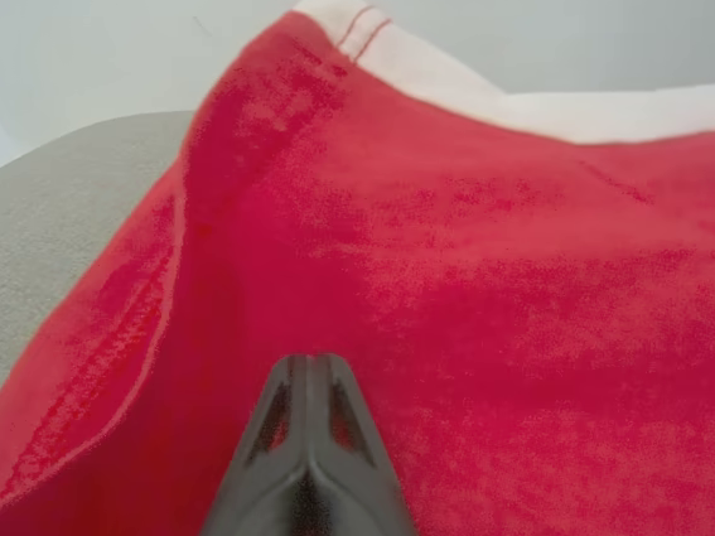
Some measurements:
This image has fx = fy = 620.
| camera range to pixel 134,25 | 60.8 cm |
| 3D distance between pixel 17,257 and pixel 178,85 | 43.1 cm |
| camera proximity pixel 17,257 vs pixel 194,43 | Pixel 17,257 |
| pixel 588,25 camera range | 39.5 cm |
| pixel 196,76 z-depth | 61.2 cm |
